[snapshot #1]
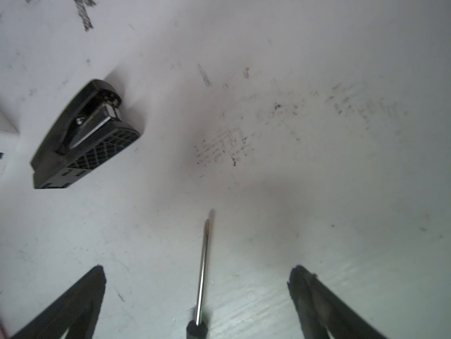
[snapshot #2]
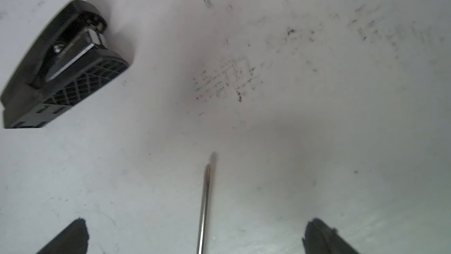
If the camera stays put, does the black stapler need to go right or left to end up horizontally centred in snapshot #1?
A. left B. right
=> B
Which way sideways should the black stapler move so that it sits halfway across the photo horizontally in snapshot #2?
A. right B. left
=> A
